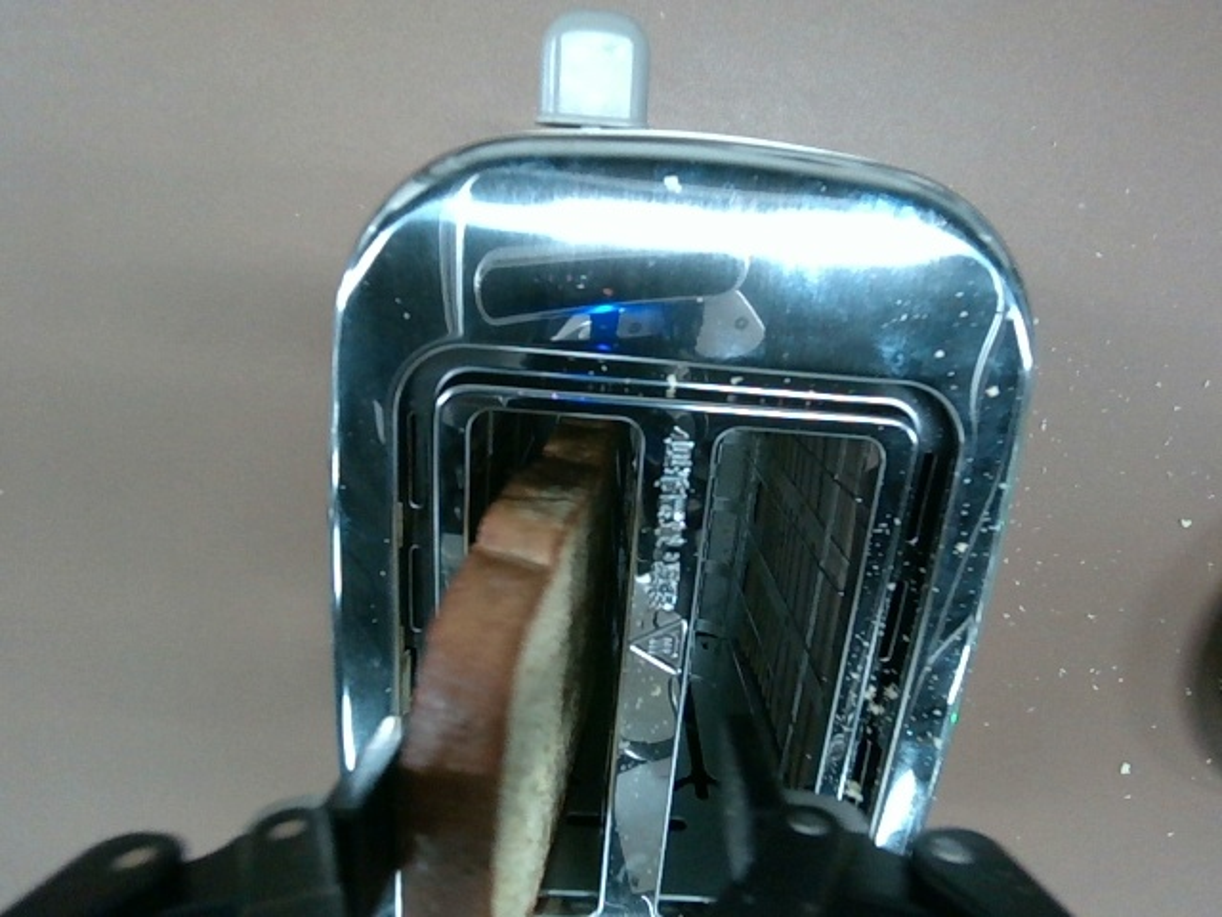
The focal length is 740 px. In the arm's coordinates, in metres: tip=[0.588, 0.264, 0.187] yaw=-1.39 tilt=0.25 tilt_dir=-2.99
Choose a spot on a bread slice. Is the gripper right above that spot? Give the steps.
Bread slice: at (499, 698)
Spot straight below the gripper: (571, 742)
Error right in the image: about -0.009 m
Error up in the image: about 0.032 m
Image right, in the arm's axes = (cos(yaw), sin(yaw)) = (cos(-1.39), sin(-1.39)) = (0.180, -0.984)
Image up, in the arm's axes = (-sin(yaw), cos(yaw)) = (0.984, 0.180)
Move = error right * image right + error up * image up = -0.009 * (0.180, -0.984) + 0.032 * (0.984, 0.180) = (0.030, 0.015) m
New position = tip + move = (0.588, 0.264) + (0.030, 0.015) = (0.618, 0.279) m
Distance to move = sqrt(0.030^2 + 0.015^2) = 0.034 m
Lined up (within 0.02 m)? 0.034 >= 0.02, so no
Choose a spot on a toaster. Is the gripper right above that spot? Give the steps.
Toaster: at (795, 323)
Spot straight below the gripper: (571, 742)
Error right in the image: about 0.047 m
Error up in the image: about 0.090 m
Image right, in the arm's axes = (cos(yaw), sin(yaw)) = (cos(-1.39), sin(-1.39)) = (0.180, -0.984)
Image up, in the arm's axes = (-sin(yaw), cos(yaw)) = (0.984, 0.180)
Move = error right * image right + error up * image up = 0.047 * (0.180, -0.984) + 0.090 * (0.984, 0.180) = (0.097, -0.030) m
New position = tip + move = (0.588, 0.264) + (0.097, -0.030) = (0.685, 0.234) m
Distance to move = sqrt(0.097^2 + (-0.030)^2) = 0.102 m
Lined up (within 0.02 m)? 0.102 >= 0.02, so no
